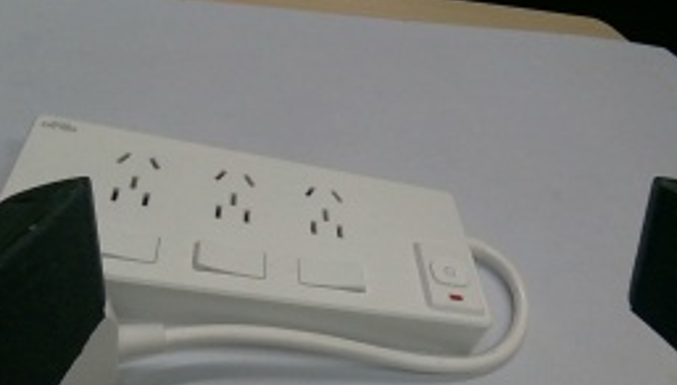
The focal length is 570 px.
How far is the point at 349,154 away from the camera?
34.9cm

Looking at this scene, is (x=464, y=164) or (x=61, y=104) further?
(x=464, y=164)

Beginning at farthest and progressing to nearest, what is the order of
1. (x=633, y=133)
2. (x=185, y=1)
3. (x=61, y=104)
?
(x=633, y=133) > (x=185, y=1) > (x=61, y=104)

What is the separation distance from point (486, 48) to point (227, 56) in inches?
10.20

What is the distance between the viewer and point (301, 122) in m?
0.356

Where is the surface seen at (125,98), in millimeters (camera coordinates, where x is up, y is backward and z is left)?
(53, -319, 120)

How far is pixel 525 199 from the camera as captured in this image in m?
0.376

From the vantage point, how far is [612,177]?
1.419 feet

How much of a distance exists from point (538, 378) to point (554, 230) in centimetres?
11.6

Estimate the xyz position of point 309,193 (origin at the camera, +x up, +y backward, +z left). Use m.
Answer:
(-0.001, -0.278, 0.014)

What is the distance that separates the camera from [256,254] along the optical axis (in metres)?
0.241

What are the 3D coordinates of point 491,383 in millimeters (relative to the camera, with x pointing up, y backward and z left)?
(-88, -263, -70)

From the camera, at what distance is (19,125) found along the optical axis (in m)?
0.282

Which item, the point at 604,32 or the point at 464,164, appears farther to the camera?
the point at 604,32

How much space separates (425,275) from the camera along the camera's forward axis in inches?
10.33

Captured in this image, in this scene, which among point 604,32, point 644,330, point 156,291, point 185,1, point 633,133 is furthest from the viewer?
point 604,32

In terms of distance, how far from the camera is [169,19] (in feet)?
1.272

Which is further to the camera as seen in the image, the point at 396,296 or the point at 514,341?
the point at 514,341

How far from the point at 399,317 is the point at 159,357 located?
3.90 inches

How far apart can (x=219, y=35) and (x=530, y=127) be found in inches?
9.59

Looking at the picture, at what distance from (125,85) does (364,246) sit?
0.561ft

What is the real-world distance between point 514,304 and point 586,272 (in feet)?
0.236

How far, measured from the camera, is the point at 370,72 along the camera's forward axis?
0.426m
